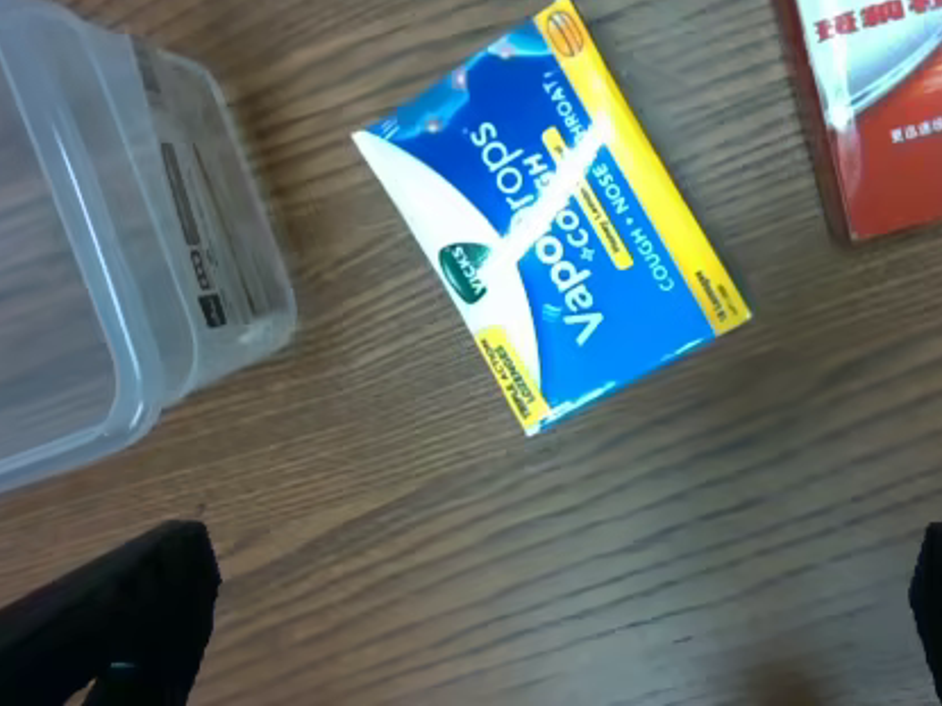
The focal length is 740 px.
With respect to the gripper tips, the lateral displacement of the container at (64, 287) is 19.8 cm left.
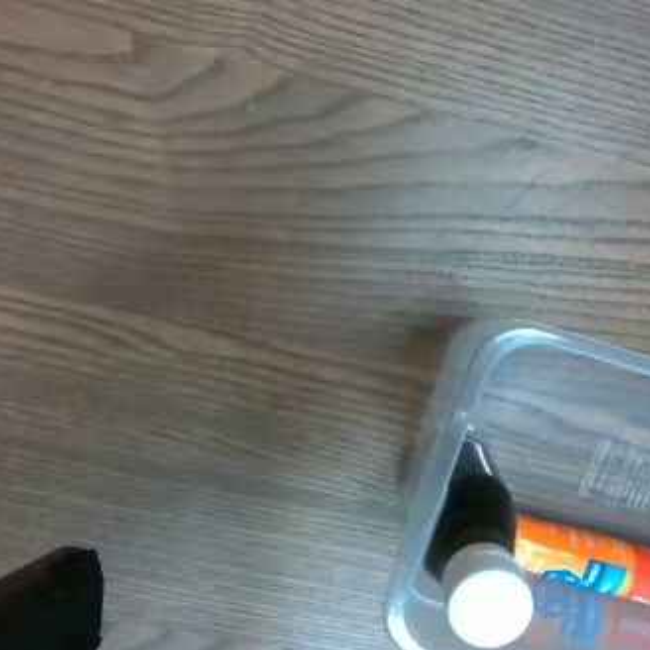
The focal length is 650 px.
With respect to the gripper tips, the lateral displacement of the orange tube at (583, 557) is 8.6 cm right.
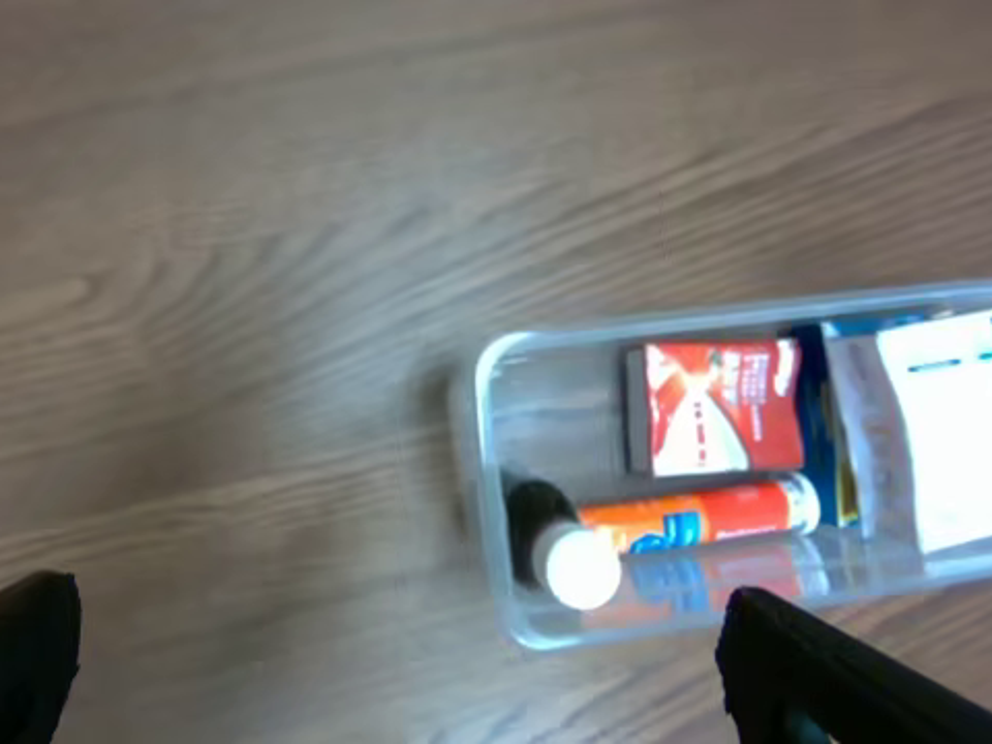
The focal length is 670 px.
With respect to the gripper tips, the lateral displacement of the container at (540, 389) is 8.0 cm right.
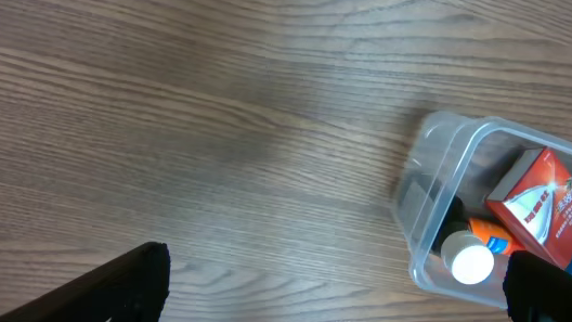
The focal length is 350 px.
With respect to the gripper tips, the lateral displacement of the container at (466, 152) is 8.5 cm right.
